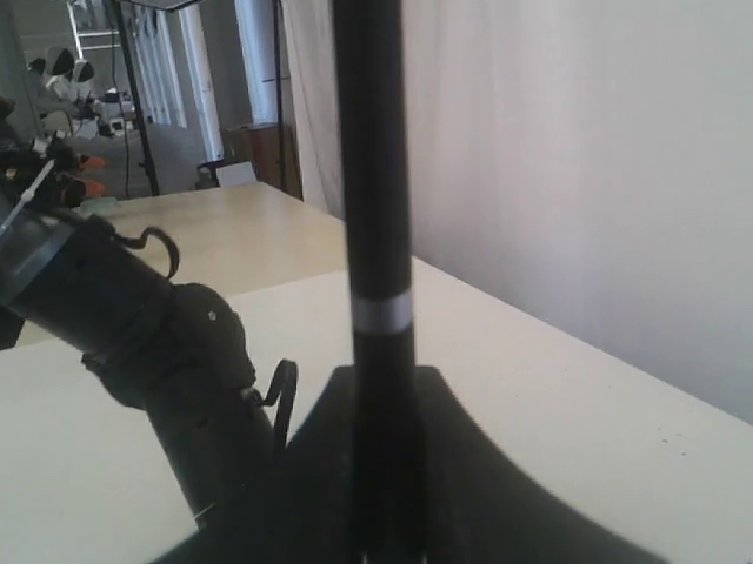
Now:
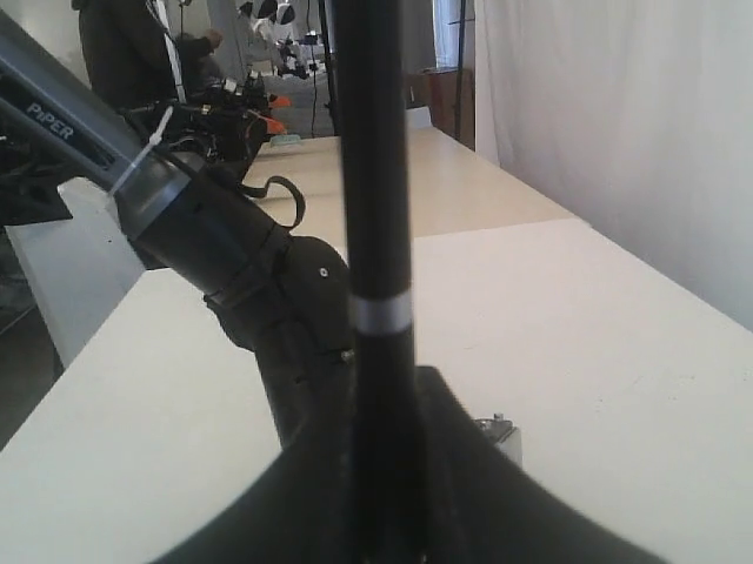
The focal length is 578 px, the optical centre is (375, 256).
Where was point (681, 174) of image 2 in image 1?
[489, 207]
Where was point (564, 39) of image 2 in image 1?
hidden
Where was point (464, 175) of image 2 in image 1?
[297, 223]
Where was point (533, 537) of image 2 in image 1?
on the gripper
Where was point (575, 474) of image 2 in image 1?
hidden
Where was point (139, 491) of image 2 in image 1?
out of view
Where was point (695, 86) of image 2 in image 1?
[491, 133]
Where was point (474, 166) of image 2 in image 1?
[305, 215]
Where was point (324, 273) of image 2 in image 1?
[212, 316]
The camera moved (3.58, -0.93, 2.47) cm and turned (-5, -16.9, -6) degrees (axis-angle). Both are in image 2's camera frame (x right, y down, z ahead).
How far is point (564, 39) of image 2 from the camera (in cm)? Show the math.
Match in image 1: hidden, so can't triangulate
Depth: about 114.2 cm
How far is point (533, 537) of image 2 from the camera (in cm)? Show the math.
Match in image 1: it moves with the camera, so can't triangulate
Depth: about 6.4 cm
